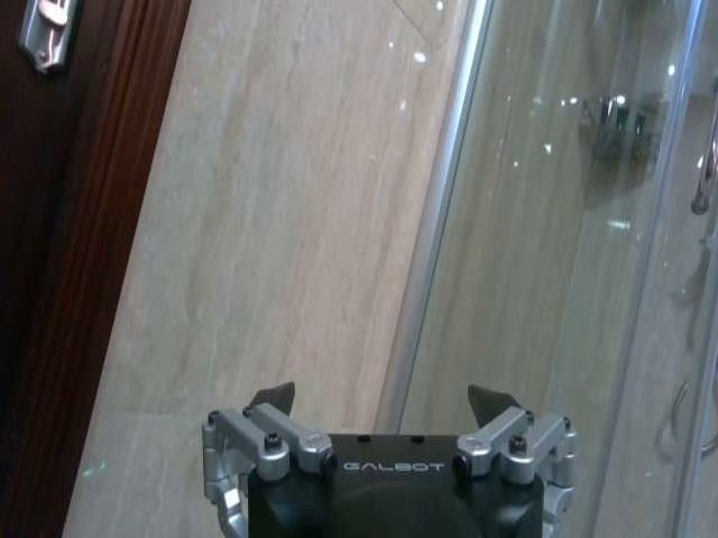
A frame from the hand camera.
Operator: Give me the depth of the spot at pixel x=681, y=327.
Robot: Approximately 19.9 in.
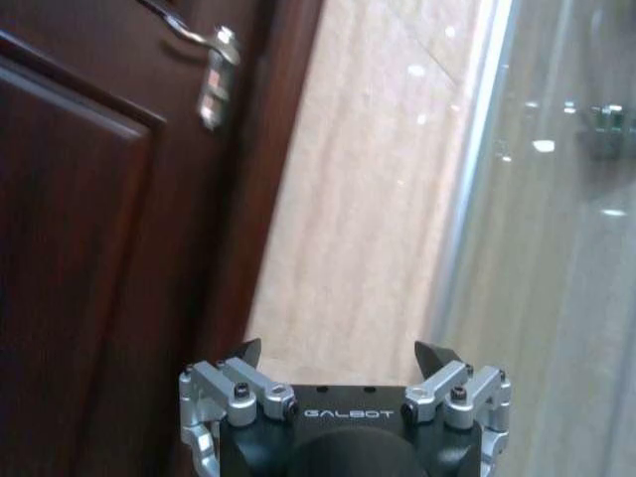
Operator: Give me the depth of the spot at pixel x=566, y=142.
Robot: Approximately 46.0 in.
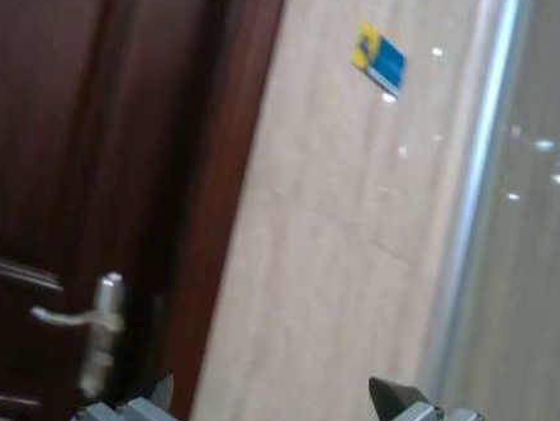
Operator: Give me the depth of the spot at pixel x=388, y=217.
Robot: Approximately 31.3 in.
